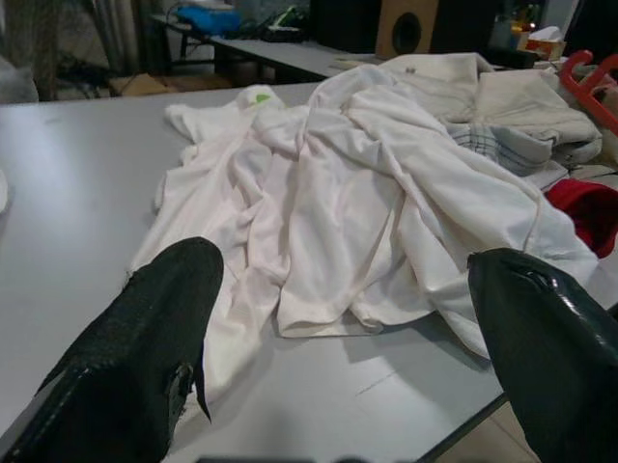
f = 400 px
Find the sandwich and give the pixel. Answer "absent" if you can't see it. absent
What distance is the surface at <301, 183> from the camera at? 32.5 cm.
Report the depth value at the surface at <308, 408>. 21.0 cm.
